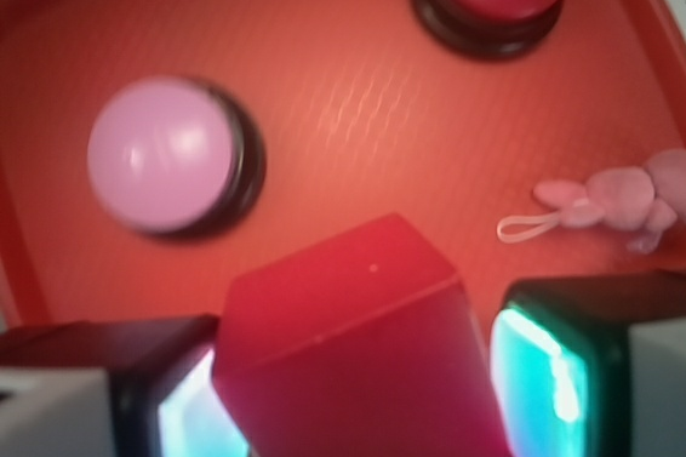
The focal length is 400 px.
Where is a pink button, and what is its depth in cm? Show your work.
Position in the image: (163, 140)
Opposite edges: (161, 76), (161, 232)
Apparent size = 232 - 76 = 156 px
Physical size ~ 7.5 cm
Depth = focal length * physical size / apparent size = 400 * 7.5 / 156 = 19.2 cm
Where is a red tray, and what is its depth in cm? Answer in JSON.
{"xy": [273, 0], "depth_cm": 22.5}
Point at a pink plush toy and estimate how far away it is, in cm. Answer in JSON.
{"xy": [642, 200], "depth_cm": 19.1}
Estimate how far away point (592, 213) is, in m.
0.199
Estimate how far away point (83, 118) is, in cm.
21.7
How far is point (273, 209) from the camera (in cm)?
21.6
